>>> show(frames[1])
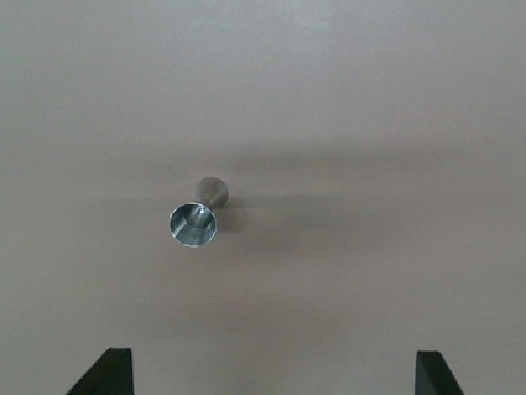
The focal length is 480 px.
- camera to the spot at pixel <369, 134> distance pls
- I'd say 56.7 cm.
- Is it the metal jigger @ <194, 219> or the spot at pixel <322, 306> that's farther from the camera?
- It's the spot at pixel <322, 306>.
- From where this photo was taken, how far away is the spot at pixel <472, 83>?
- I'd estimate 54.1 cm.
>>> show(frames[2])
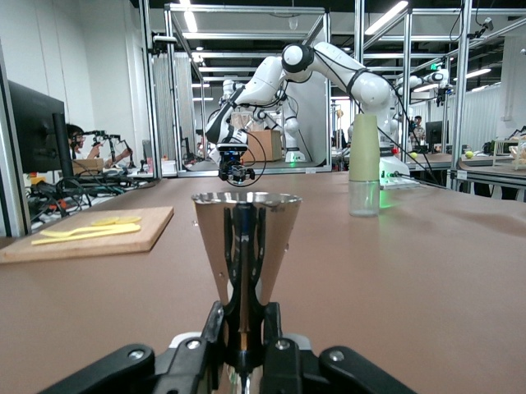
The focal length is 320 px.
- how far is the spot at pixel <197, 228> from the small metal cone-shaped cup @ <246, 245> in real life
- Around 58.8 cm, point to point.
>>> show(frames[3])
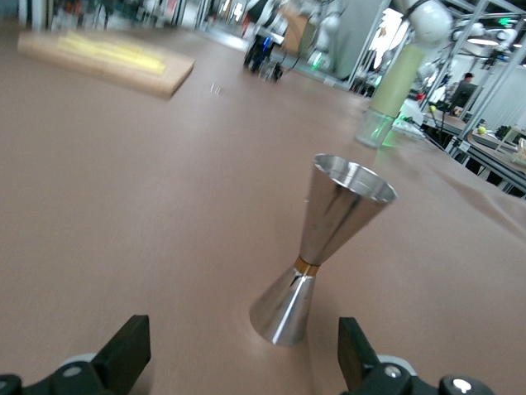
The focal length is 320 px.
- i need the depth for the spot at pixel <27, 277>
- Depth: 18.1 cm.
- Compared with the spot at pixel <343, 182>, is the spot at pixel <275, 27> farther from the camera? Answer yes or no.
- yes
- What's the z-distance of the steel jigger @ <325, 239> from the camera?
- It's 17.1 cm away.
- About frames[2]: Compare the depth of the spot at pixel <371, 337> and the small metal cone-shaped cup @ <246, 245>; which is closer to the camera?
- Going with the small metal cone-shaped cup @ <246, 245>.
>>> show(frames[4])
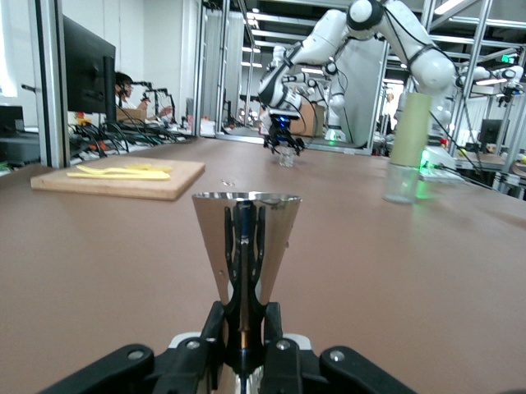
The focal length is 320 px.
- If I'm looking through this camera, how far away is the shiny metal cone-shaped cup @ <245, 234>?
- Close to 10.9 cm.
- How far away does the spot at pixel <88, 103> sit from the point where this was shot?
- I'd say 121.9 cm.
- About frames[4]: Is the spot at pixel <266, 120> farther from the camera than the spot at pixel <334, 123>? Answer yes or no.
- no
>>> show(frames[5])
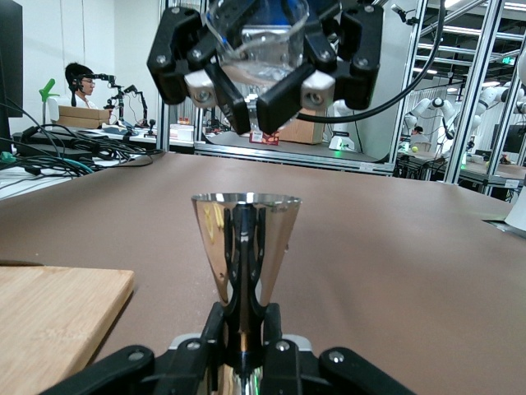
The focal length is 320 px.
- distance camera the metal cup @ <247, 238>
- Roughly 11.0 cm from the viewpoint.
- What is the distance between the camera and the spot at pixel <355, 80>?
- Around 20.7 cm.
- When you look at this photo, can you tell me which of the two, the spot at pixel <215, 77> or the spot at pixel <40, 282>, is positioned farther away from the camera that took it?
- The spot at pixel <40, 282> is the farther one.
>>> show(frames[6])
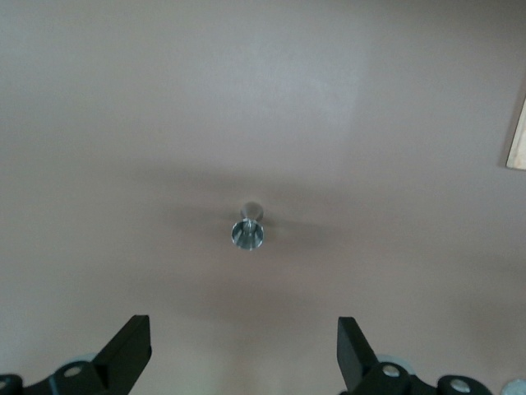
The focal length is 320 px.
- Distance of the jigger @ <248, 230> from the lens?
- I'd estimate 47.7 cm.
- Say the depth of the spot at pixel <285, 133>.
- It's 54.0 cm away.
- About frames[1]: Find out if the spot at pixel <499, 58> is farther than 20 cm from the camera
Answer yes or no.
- yes
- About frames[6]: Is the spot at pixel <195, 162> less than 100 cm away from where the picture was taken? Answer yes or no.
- yes
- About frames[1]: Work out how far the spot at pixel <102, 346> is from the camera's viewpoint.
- The camera is 67.5 cm from the spot at pixel <102, 346>.
